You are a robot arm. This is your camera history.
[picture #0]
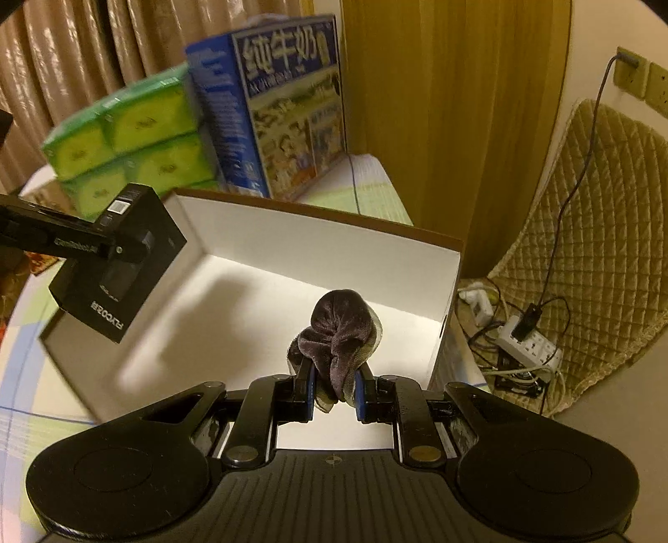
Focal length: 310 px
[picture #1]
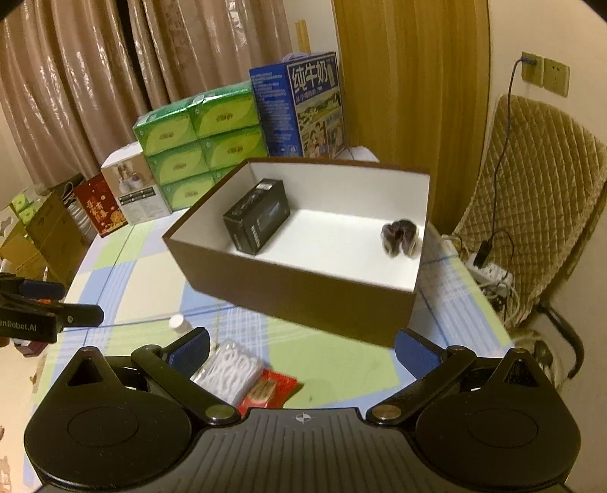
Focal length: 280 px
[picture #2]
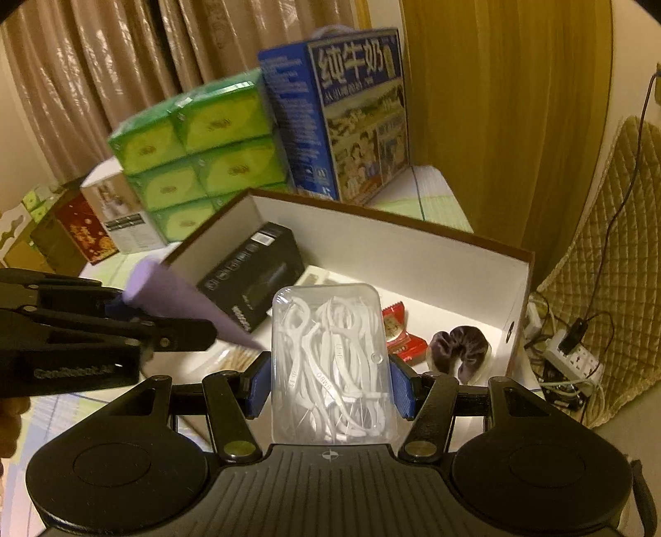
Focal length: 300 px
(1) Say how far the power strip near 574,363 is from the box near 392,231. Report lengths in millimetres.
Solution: about 515mm
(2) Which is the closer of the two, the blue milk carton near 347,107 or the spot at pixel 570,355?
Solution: the blue milk carton near 347,107
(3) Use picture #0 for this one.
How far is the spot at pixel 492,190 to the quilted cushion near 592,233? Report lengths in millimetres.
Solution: about 283mm
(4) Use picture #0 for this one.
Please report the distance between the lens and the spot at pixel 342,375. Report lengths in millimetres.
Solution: about 110mm
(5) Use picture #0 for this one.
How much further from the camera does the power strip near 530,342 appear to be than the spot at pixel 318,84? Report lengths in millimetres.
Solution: about 138mm
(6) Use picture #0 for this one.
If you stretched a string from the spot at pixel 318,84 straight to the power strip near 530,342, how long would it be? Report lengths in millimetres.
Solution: about 612mm
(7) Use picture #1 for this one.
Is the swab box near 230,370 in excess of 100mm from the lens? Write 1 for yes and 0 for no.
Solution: 1
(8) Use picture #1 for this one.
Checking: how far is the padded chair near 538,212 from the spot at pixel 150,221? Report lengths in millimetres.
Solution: about 1009mm
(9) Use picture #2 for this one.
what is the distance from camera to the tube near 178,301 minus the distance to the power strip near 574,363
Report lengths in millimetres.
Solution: about -306mm
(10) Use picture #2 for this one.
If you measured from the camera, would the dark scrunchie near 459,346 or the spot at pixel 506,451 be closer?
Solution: the spot at pixel 506,451
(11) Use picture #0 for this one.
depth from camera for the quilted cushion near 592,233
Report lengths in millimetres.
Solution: about 449mm
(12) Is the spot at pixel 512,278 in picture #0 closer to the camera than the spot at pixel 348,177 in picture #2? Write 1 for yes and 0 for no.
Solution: 0
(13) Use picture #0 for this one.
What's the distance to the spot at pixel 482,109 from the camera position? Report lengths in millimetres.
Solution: about 502mm
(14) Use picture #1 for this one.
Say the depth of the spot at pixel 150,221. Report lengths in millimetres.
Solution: about 638mm
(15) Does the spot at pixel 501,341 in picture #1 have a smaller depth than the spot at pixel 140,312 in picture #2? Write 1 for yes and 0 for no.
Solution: 0
